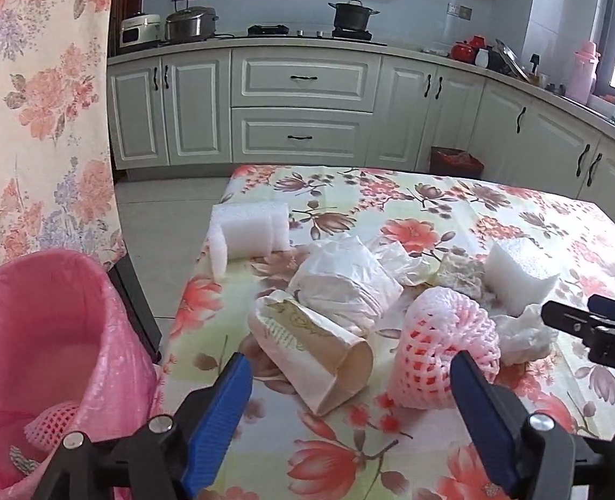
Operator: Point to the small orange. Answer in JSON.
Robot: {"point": null}
Operator: What's the camera's distance to point (447, 163), in m? Answer in JSON.
Robot: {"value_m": 1.5}
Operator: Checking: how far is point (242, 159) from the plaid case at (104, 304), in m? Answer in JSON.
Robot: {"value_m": null}
Operator: Using depth, how far is point (79, 273) from the crushed paper cup at (313, 350), in m? Answer in JSON.
Robot: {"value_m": 0.2}
Operator: Has point (363, 40) got more than 3.1 m of space between it and the camera? Answer in JSON.
Robot: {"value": false}
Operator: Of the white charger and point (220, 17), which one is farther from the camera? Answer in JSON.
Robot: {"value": null}
